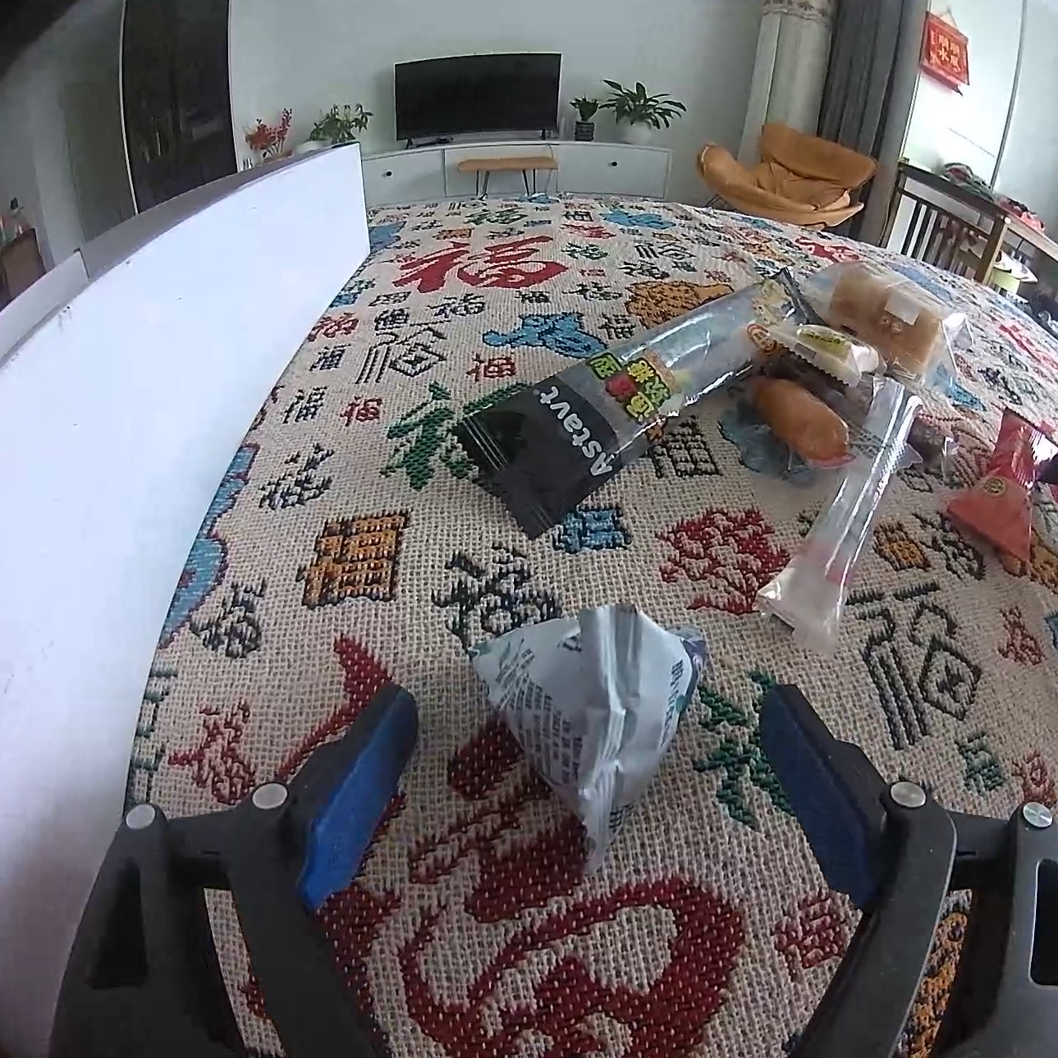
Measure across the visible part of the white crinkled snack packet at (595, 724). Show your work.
Real span ≈ 4.3 cm
Opposite edges: (528, 763), (703, 662)
Span in pixels = √((703 - 528)² + (763 - 662)²) = 202 px
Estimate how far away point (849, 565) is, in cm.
13.9
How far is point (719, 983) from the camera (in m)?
0.082
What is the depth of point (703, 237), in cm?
40.3
